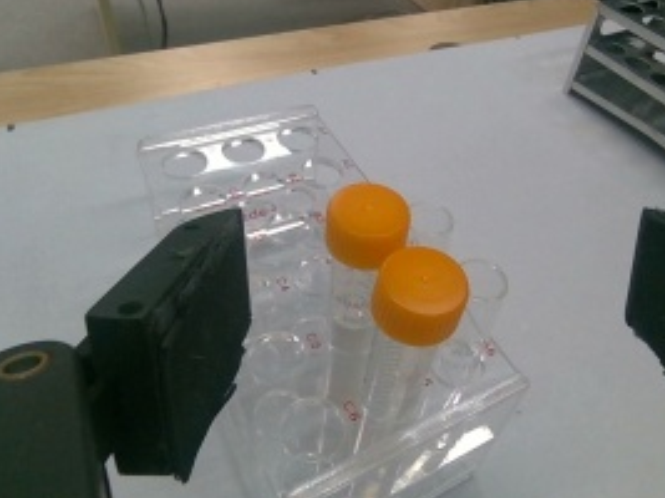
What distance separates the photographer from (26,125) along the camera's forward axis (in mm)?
341

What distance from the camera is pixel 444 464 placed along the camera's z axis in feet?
0.58

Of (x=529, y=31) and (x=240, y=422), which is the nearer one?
(x=240, y=422)

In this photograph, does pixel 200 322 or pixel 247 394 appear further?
pixel 247 394

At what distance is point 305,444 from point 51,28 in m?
2.00

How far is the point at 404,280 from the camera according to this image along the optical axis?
118mm

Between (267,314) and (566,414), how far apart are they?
0.14 meters

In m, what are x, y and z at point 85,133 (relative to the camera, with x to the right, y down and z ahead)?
(-0.148, -0.070, 0.339)

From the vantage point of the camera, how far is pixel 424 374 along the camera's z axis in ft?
0.48

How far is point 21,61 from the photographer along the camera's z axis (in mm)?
1642

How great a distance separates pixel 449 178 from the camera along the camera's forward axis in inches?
12.99

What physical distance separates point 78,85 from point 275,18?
167.3 cm

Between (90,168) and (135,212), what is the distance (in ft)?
0.16

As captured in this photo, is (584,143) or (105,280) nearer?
(105,280)

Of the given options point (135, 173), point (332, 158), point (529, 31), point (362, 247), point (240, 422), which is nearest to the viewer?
point (362, 247)

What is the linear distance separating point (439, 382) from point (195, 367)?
10.0cm

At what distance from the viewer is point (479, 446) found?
0.18 metres

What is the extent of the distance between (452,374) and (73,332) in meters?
0.17

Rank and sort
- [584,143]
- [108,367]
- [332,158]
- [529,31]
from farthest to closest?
1. [529,31]
2. [584,143]
3. [332,158]
4. [108,367]

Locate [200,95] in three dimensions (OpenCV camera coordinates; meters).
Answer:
(-0.088, -0.104, 0.373)

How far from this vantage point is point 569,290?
0.899 feet

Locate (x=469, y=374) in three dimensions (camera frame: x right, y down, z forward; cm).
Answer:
(4.1, 3.8, 16.0)

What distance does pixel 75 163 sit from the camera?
0.32 m
